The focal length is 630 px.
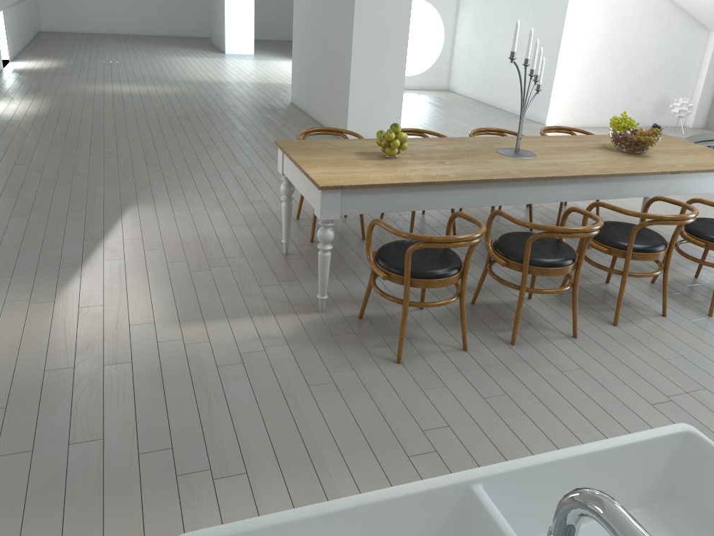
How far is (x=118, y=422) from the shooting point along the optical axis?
8.94ft

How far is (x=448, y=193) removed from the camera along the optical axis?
3.66 metres

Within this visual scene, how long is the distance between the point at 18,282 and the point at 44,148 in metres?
3.27

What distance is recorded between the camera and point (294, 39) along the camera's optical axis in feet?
30.9

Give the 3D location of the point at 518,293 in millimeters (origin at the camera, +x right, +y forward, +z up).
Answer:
(1053, 4138, -167)

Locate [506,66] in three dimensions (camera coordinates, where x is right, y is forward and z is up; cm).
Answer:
(248, 1035, 334)

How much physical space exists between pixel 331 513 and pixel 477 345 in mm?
2582

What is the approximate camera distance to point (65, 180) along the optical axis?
18.4 feet

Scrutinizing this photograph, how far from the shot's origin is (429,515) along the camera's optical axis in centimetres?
109

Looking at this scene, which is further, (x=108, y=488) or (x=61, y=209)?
(x=61, y=209)

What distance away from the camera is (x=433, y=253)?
3381mm

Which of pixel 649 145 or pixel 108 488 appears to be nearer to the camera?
pixel 108 488

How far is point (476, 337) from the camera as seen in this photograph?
3.59 meters

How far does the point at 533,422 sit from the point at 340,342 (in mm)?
1079

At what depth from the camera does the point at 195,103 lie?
9296 millimetres

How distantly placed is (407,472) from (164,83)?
965 centimetres

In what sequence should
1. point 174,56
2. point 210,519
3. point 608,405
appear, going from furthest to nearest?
point 174,56, point 608,405, point 210,519

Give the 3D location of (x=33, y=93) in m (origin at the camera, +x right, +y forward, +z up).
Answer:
(-4.70, 9.11, 2.53)

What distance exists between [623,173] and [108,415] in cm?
328

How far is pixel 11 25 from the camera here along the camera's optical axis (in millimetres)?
12211

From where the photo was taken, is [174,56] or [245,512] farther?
[174,56]

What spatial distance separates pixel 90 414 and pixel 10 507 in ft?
1.77

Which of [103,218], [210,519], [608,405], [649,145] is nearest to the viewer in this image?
[210,519]
